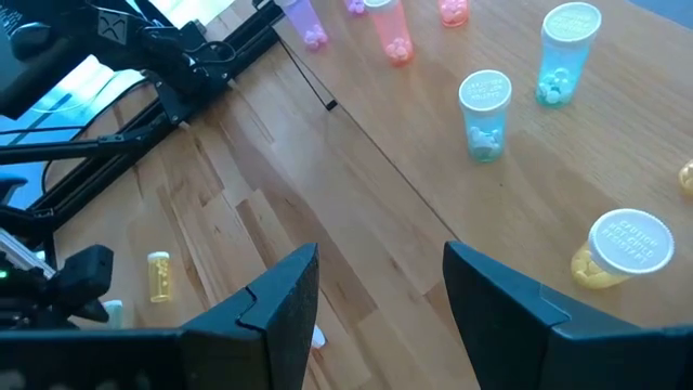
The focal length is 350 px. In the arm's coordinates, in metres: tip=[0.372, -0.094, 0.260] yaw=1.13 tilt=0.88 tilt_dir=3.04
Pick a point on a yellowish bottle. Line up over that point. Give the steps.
Yellowish bottle: pixel (626, 250)
Where the gripper would land: (444, 308)
Error right in the picture ≈ 0.080 m
Error up in the picture ≈ 0.010 m
Picture right, in the arm's axes = (cos(yaw), sin(yaw)) = (cos(1.13), sin(1.13)) = (0.427, 0.904)
Picture up, in the arm's axes = (-sin(yaw), cos(yaw)) = (-0.904, 0.427)
Move = error right * picture right + error up * picture up = 0.080 * (0.427, 0.904) + 0.010 * (-0.904, 0.427) = (0.025, 0.077) m
Goal = tip + move = (0.372, -0.094) + (0.025, 0.077) = (0.397, -0.017) m
Length of the move = sqrt(0.025^2 + 0.077^2) = 0.081 m
Lined up before moving (within 0.02 m)? 0.081 >= 0.02, so no
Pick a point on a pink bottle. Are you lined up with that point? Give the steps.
Pink bottle: pixel (386, 16)
Where the gripper would land: (444, 308)
Error right in the picture ≈ -0.012 m
Error up in the picture ≈ 0.194 m
Picture right, in the arm's axes = (cos(yaw), sin(yaw)) = (cos(1.13), sin(1.13)) = (0.427, 0.904)
Picture up, in the arm's axes = (-sin(yaw), cos(yaw)) = (-0.904, 0.427)
Move = error right * picture right + error up * picture up = -0.012 * (0.427, 0.904) + 0.194 * (-0.904, 0.427) = (-0.180, 0.072) m
Goal = tip + move = (0.372, -0.094) + (-0.180, 0.072) = (0.192, -0.022) m
Length of the move = sqrt((-0.180)^2 + 0.072^2) = 0.194 m
Lined up (within 0.02 m)? 0.194 >= 0.02, so no
